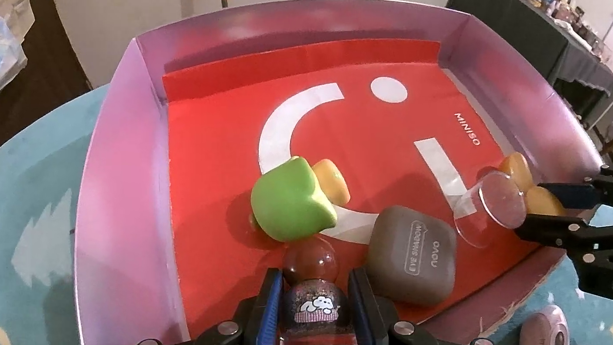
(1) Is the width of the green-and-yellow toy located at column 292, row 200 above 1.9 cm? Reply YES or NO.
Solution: YES
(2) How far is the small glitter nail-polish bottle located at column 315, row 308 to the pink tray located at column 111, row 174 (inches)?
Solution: The segment joining the small glitter nail-polish bottle located at column 315, row 308 and the pink tray located at column 111, row 174 has a length of 4 in.
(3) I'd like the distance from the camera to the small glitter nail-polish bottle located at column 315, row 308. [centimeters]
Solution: Relative to the camera, the small glitter nail-polish bottle located at column 315, row 308 sits at a depth of 10 cm.
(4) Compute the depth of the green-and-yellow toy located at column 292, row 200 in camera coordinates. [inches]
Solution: The camera is separated from the green-and-yellow toy located at column 292, row 200 by 5 in.
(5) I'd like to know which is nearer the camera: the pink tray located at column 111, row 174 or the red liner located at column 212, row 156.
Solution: Of the pink tray located at column 111, row 174 and the red liner located at column 212, row 156, the lower depth value goes to the pink tray.
